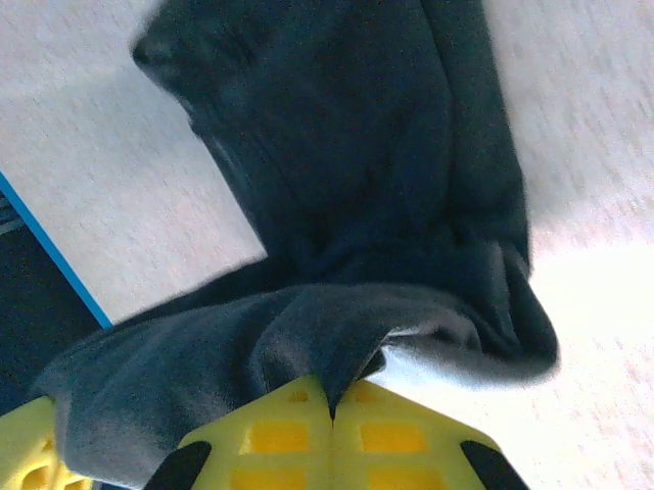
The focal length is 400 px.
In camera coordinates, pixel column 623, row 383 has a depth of 9 inches.
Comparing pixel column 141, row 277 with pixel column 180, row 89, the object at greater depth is pixel column 141, row 277.
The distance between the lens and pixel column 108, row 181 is 16 inches.
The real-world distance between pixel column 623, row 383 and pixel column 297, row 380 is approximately 9 inches.
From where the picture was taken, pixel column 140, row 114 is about 13 inches away.
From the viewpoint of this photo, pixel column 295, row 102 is 9 inches away.
